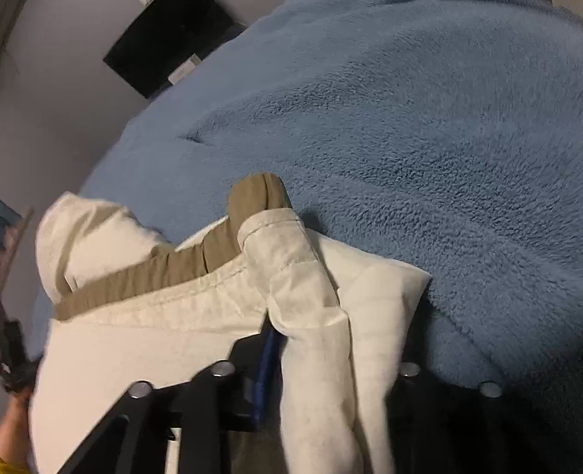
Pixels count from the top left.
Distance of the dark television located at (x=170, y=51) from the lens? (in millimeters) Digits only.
1234
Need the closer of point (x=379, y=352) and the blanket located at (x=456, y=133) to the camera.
point (x=379, y=352)
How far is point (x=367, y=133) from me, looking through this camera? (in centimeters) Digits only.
14.1
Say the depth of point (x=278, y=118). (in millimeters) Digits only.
206
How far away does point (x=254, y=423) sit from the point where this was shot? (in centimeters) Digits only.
6.4
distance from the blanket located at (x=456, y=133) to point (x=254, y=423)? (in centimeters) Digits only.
13.8
